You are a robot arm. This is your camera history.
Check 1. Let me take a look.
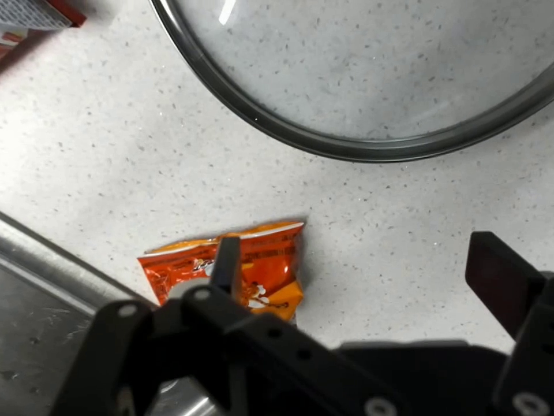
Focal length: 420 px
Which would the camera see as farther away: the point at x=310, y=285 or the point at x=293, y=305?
point at x=310, y=285

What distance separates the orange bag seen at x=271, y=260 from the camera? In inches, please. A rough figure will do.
11

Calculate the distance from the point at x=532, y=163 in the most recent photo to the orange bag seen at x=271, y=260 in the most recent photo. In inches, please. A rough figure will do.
7

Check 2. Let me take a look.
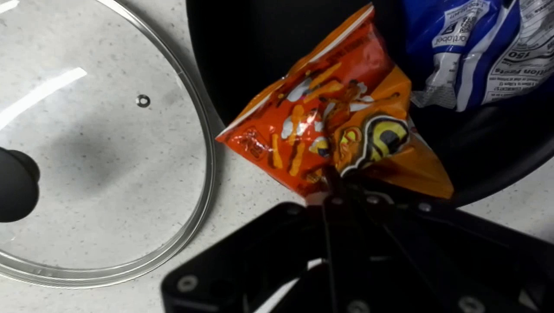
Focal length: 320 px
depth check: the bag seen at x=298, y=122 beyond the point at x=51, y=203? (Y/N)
N

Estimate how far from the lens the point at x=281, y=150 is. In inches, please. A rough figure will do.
7

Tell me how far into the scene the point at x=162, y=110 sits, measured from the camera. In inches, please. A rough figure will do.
10

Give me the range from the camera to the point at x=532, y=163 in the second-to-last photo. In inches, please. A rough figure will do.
11

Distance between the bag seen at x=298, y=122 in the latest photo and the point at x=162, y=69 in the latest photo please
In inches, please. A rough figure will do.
5

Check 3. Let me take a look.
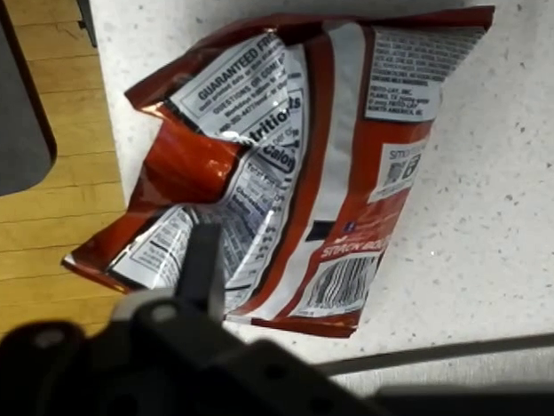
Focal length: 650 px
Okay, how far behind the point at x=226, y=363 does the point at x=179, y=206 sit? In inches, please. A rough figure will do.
5

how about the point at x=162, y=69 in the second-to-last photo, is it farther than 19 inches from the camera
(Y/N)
N

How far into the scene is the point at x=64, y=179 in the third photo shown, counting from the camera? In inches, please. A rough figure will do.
47

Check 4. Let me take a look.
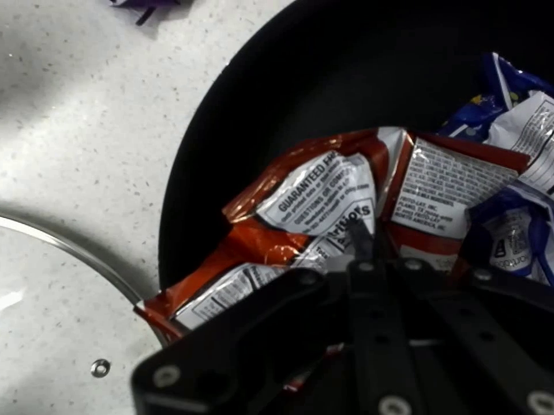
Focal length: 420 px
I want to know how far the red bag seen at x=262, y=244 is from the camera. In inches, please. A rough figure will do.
7

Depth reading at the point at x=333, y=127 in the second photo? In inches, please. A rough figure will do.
6

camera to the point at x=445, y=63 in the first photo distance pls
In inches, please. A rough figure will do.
10

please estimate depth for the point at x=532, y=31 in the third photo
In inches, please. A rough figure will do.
10

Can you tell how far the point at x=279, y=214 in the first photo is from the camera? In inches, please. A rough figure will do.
12

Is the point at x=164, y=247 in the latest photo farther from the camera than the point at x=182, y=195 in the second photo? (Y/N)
N

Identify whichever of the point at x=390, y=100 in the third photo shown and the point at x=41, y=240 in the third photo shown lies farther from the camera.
point at x=41, y=240 in the third photo shown

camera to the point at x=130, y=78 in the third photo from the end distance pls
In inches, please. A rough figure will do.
10

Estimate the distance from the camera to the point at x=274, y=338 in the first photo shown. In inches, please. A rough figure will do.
4

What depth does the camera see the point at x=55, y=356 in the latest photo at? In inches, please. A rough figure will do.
10

